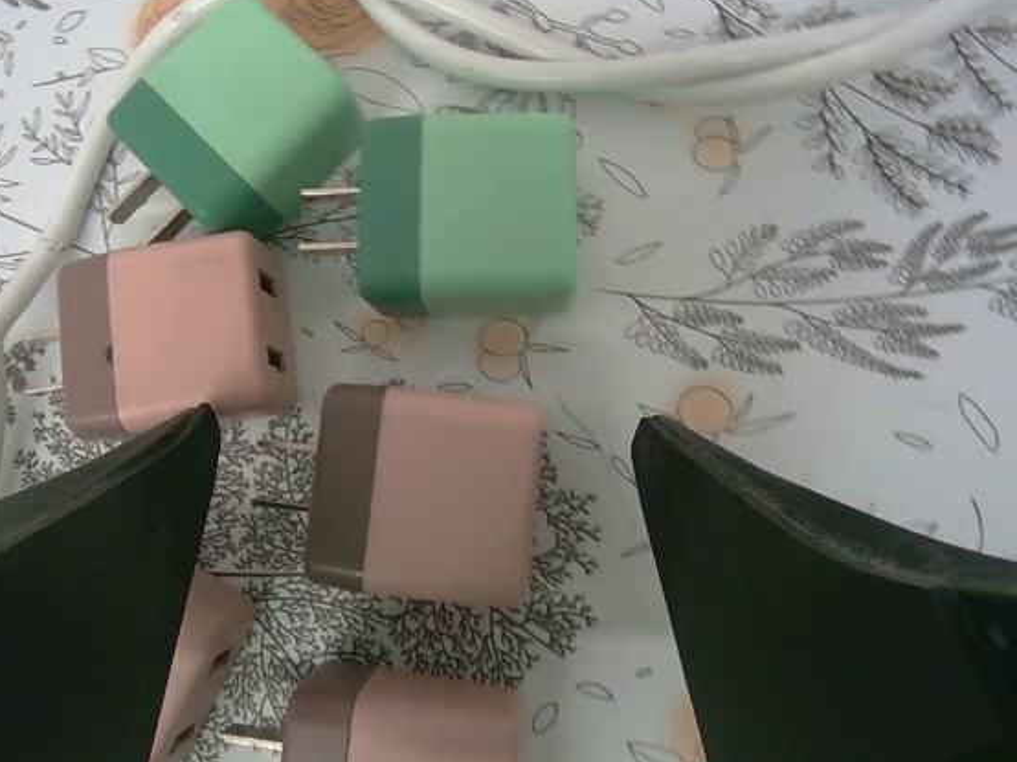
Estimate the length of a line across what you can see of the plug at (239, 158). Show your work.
Real span: about 4.6 cm
Endpoints: (145, 70), (296, 212)
Apparent span = sqrt((296 - 145)^2 + (212 - 70)^2) = 207 px
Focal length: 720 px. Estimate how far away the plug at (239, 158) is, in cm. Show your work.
Distance from the camera = focal length * real span / apparent span = 720 * 4.6 / 207 = 16.0 cm
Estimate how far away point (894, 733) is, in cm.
6.8
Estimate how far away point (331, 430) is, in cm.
14.5
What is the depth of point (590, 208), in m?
0.17
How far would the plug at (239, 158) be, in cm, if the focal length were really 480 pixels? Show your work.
Distance from the camera = focal length * real span / apparent span = 480 * 4.6 / 207 = 10.7 cm
